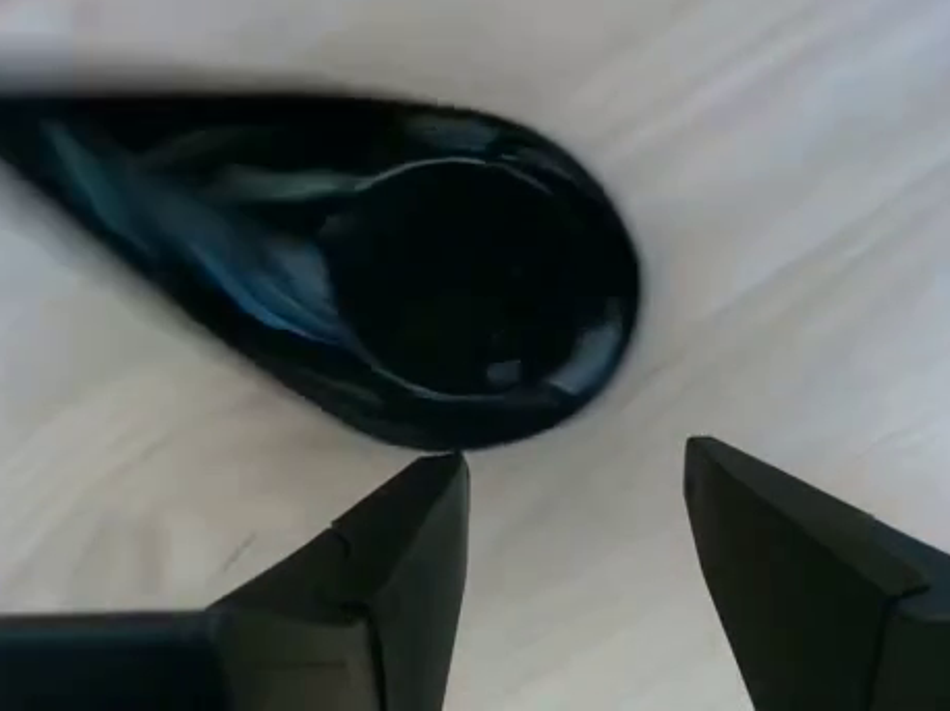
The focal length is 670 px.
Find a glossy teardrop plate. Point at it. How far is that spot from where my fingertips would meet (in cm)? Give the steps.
Where the fingertips would meet: at (572, 462), depth ≈ 11.0 cm
Glossy teardrop plate: at (384, 276), depth ≈ 10.4 cm
Forward = object depth - fingertip depth = 10.4 - 11.0 = -0.6 cm
Right of the fingertips ≈ -2.9 cm
Down from the fingertips ≈ -3.0 cm
Total distance = √(forward² + right² + down²) = √((-0.6)² + (-2.9)² + (-3.0)²) = 4.2 cm
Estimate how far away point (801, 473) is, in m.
0.136
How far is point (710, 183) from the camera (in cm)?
11.3
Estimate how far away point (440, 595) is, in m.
0.083
